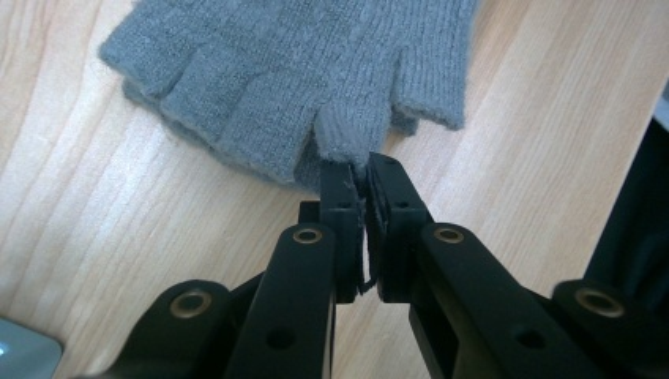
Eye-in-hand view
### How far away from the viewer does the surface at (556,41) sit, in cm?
16.7 centimeters

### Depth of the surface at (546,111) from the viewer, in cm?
16.3 centimeters

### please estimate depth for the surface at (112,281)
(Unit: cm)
13.3 centimeters

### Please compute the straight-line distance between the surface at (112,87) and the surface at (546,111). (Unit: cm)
19.4 centimeters

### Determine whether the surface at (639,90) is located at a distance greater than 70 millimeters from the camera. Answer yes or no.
yes

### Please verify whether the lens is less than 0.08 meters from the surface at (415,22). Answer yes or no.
no

